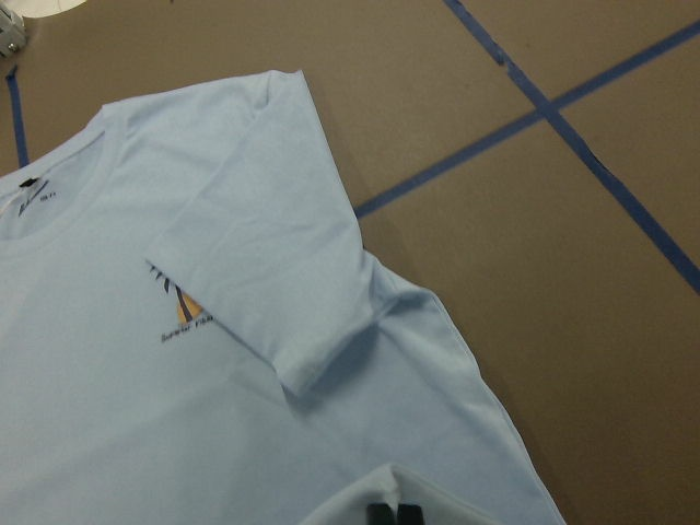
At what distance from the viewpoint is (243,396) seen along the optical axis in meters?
0.319

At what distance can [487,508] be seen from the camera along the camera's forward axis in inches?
10.33

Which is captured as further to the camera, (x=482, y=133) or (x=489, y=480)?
(x=482, y=133)

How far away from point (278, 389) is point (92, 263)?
0.632ft

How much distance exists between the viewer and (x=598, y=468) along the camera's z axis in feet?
0.848

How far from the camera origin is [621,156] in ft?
1.065

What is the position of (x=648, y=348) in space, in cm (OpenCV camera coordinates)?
(16.2, 4.8, 27.6)

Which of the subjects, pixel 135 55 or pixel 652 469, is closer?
pixel 652 469

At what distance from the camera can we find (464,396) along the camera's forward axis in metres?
0.289

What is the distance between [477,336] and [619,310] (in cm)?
8.0

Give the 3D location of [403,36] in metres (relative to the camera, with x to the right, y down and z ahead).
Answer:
(0.042, -0.184, 0.414)

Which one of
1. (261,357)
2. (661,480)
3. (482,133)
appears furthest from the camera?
(482,133)

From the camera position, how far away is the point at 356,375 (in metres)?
0.308

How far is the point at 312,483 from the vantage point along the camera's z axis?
0.288 metres

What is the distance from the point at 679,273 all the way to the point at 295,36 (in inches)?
13.78

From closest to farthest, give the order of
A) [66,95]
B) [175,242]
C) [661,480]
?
[661,480], [175,242], [66,95]

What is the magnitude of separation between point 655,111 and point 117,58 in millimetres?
469

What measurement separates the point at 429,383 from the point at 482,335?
0.043 m

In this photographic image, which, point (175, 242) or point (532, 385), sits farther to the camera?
point (175, 242)

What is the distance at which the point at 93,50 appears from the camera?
1.664 feet

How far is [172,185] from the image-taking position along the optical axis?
0.406 metres

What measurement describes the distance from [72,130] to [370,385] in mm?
368

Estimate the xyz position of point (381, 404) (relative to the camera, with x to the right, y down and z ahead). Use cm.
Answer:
(1.8, 8.4, 29.8)
